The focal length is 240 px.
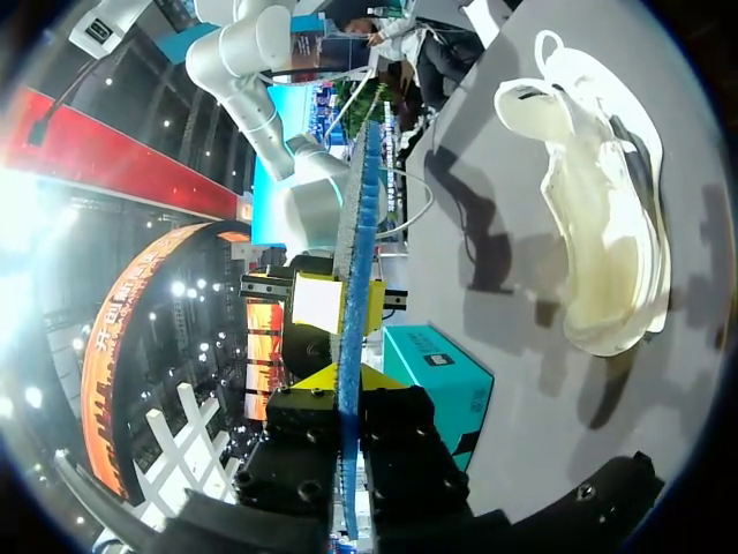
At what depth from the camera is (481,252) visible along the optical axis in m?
0.428

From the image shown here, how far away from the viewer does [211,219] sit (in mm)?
4815

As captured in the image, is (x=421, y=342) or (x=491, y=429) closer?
(x=491, y=429)

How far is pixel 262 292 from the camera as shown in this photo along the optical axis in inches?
7.14

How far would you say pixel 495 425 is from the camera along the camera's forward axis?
32.6 centimetres

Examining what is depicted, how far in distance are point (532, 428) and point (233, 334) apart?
751.6 centimetres

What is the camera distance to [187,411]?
3823 mm

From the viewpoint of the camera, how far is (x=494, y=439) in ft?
1.044

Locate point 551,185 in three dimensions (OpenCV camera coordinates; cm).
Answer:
(13.6, -6.5, 12.6)

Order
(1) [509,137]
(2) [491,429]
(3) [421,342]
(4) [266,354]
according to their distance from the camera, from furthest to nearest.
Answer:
(4) [266,354], (3) [421,342], (2) [491,429], (1) [509,137]

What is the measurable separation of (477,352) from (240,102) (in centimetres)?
66.3

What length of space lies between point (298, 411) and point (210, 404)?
21.905 ft

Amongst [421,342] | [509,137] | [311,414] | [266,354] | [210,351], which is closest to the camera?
[311,414]

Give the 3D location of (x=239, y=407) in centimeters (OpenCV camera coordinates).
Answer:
(-384.8, 414.8, 619.6)

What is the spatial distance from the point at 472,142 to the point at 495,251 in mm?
236

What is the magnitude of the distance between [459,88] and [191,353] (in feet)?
21.360

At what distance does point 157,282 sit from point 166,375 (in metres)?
2.075

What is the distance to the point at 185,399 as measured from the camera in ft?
12.631

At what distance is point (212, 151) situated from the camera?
16.042ft

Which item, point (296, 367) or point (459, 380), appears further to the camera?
point (459, 380)

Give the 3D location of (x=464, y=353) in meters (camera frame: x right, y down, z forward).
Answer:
(0.223, 0.168, 0.478)

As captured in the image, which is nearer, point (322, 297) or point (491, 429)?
point (322, 297)

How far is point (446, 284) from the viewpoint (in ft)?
1.959
